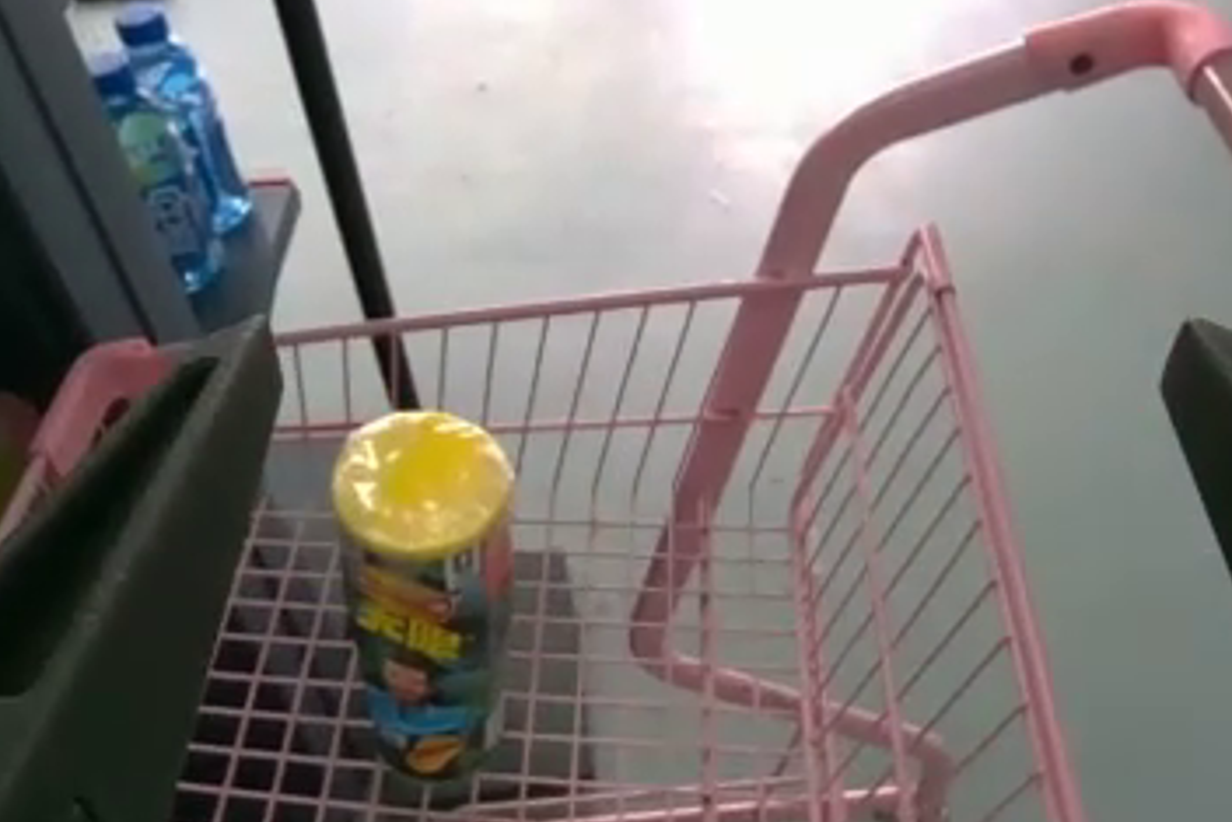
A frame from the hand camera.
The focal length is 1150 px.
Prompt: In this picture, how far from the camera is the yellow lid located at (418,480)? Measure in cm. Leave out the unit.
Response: 44.2

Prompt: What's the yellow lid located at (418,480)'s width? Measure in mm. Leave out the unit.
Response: 68

